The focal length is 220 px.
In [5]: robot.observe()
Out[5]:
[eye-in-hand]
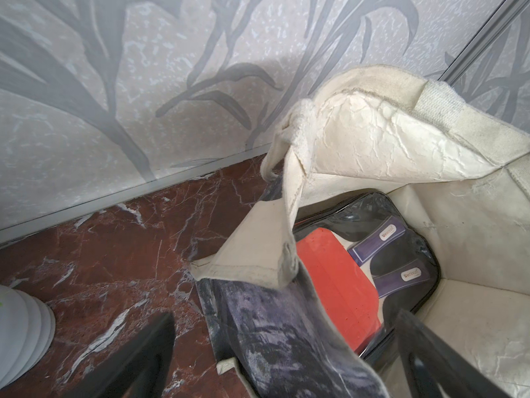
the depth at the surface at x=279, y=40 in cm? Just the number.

32.6

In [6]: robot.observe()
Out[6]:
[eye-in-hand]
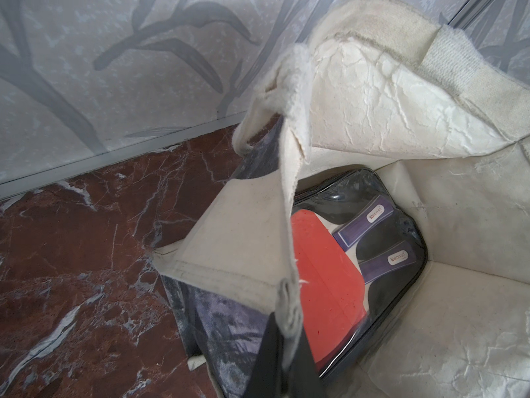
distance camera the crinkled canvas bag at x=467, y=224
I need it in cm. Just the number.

23.5

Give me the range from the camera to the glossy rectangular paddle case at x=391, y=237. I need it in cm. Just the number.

29.6

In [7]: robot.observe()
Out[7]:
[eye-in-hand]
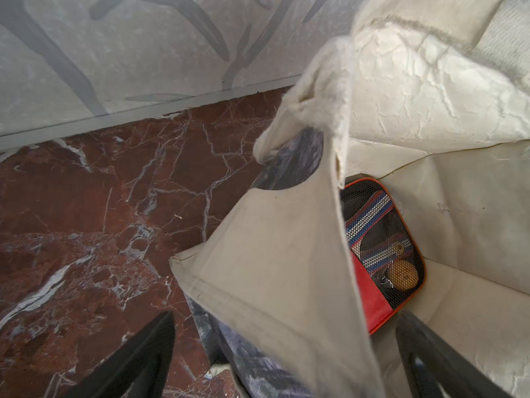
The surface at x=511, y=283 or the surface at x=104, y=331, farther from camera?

surface at x=104, y=331

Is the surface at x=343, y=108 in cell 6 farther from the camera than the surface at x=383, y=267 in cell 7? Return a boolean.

false

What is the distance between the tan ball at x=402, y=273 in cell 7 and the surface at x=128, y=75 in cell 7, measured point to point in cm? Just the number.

46.8

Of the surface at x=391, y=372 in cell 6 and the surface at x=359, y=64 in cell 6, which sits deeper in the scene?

surface at x=391, y=372 in cell 6

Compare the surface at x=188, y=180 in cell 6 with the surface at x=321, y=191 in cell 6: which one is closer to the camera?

surface at x=321, y=191 in cell 6

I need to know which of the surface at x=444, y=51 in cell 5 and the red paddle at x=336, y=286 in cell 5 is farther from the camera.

surface at x=444, y=51 in cell 5

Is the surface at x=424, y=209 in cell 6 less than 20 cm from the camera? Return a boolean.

false

